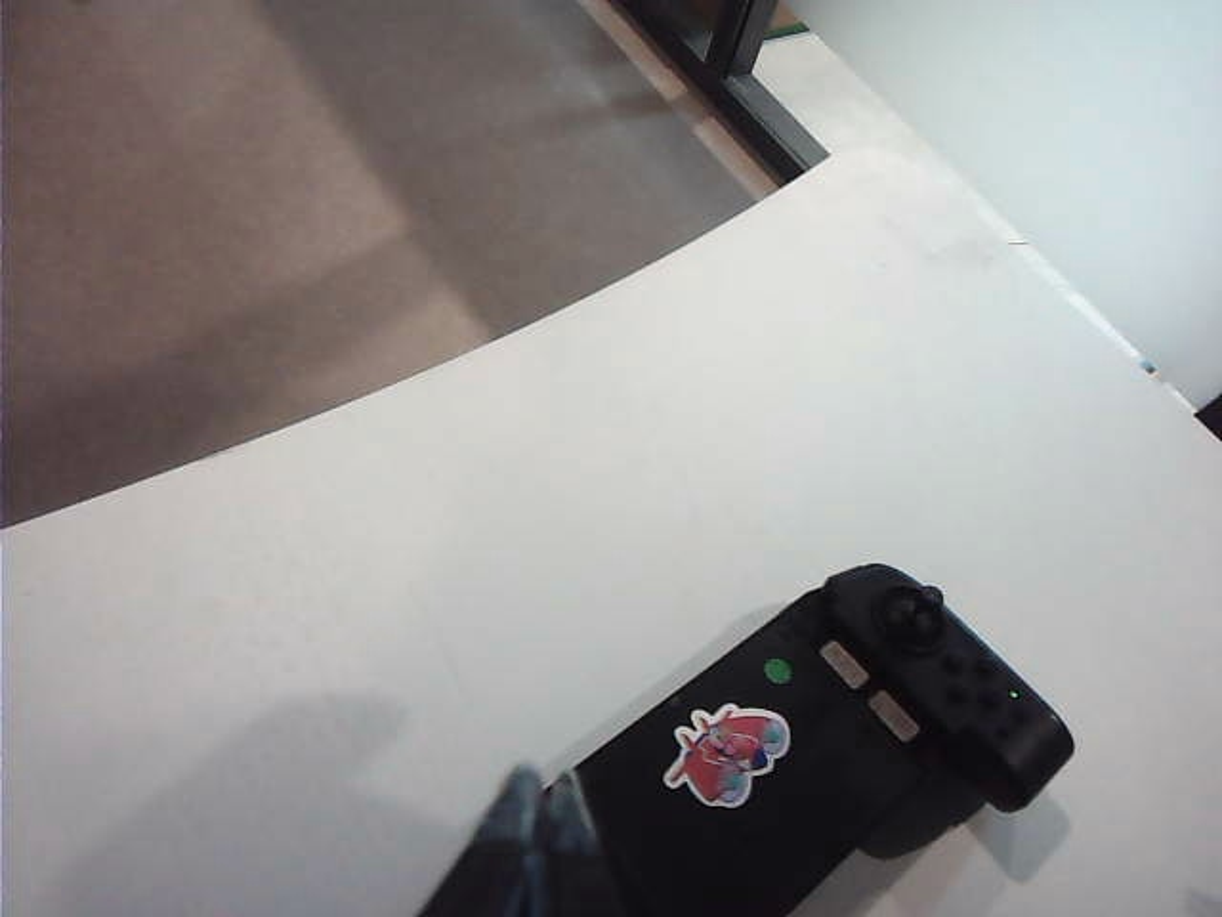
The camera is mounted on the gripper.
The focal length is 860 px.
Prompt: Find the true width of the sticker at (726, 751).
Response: 3.6 cm

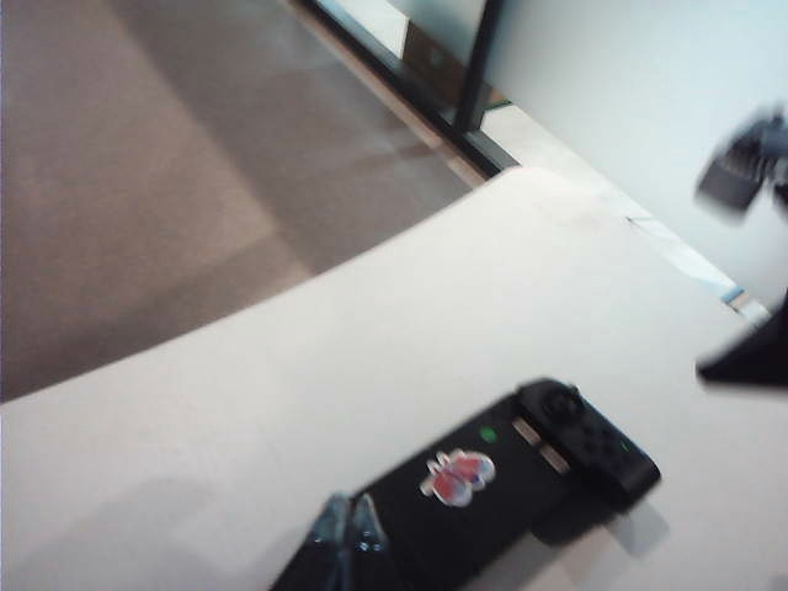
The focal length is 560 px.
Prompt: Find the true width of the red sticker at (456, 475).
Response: 3.6 cm

